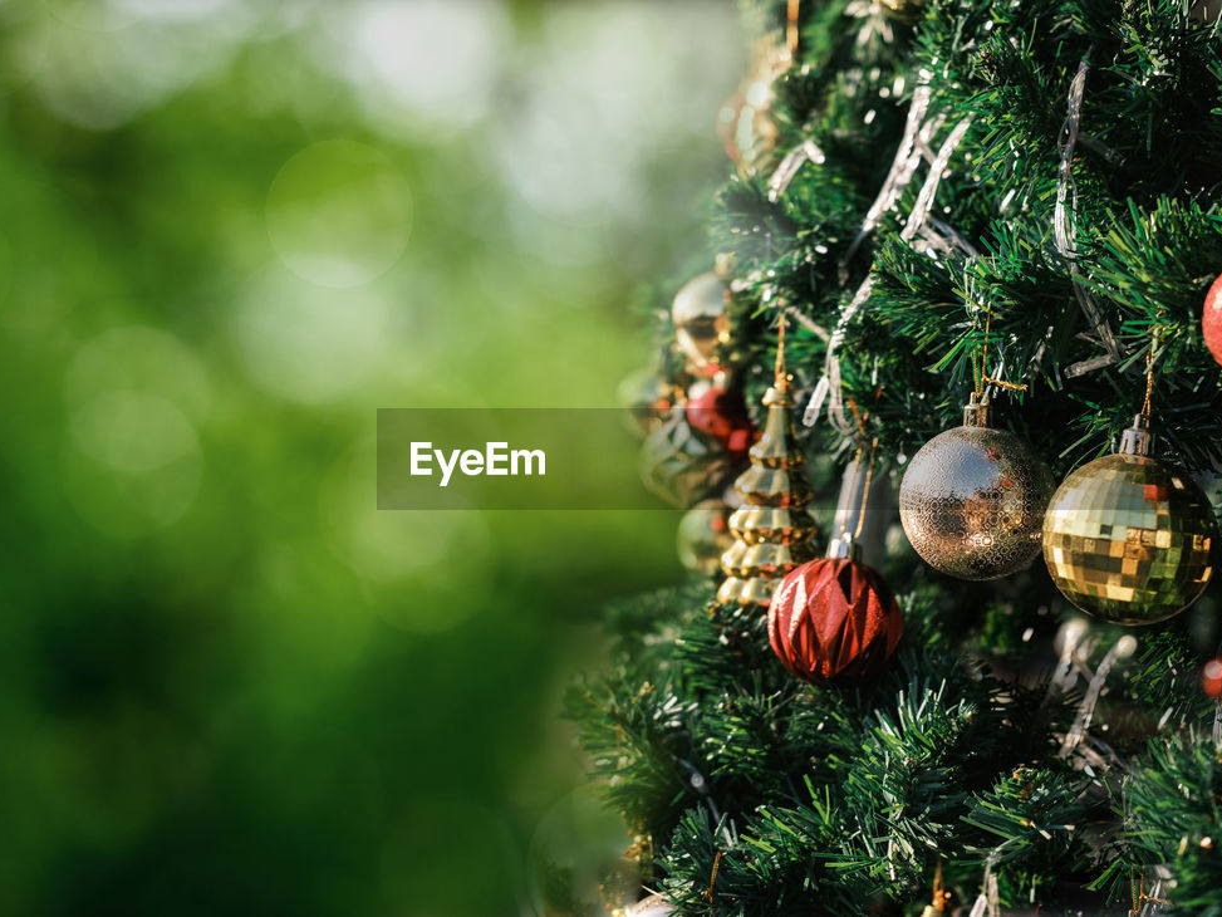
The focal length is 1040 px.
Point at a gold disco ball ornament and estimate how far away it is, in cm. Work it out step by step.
Position in the image: (1129, 537)
Edge pixels: (1122, 435), (1138, 623)
Size in pixels = sqrt((1138 - 1122)**2 + (623 - 435)**2) = 189 px
True size ~ 6.6 cm
Depth = focal length * true size / size in pixels = 1040 * 6.6 / 189 = 36.3 cm
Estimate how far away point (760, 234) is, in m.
0.526
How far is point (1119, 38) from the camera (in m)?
0.401
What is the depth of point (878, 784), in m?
0.428
